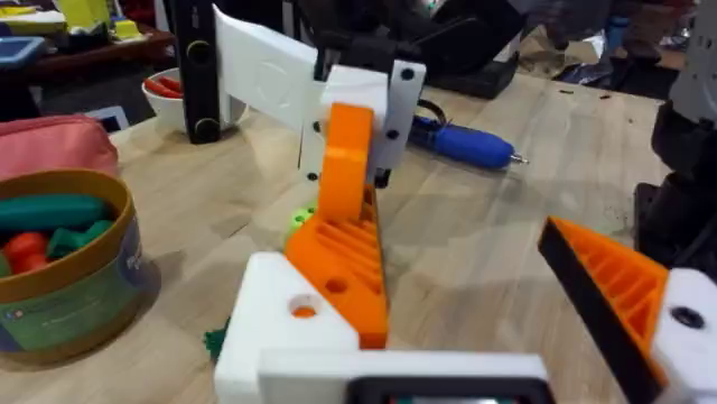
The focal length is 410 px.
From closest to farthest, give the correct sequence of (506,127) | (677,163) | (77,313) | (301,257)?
(301,257)
(77,313)
(677,163)
(506,127)

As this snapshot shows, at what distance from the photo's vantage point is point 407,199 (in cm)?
49.9

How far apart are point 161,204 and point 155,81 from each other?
0.243 m

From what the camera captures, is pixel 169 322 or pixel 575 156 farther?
pixel 575 156

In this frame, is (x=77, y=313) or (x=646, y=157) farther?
(x=646, y=157)

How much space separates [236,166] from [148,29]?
126.7 centimetres

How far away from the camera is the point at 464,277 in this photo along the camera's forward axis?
395 mm

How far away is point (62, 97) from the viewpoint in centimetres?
281.9

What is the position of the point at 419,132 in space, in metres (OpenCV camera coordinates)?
(0.092, -0.105, 0.586)

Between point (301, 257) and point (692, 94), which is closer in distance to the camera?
point (301, 257)

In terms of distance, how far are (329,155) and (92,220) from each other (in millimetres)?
279

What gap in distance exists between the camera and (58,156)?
45.0 centimetres

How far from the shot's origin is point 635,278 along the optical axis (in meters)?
0.130

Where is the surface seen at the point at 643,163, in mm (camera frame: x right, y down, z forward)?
(420, -62, 594)

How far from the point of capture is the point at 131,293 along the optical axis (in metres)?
0.323

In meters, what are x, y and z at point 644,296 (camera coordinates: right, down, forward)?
(0.089, 0.028, 0.126)

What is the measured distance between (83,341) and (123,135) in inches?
15.60

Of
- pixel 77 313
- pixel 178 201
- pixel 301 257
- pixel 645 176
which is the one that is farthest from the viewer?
pixel 645 176

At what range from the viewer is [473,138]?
1.793 ft

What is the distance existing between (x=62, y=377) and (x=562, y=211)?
0.515m

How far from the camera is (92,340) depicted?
310mm

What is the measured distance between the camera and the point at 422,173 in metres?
0.549

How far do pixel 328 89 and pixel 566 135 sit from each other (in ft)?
1.906
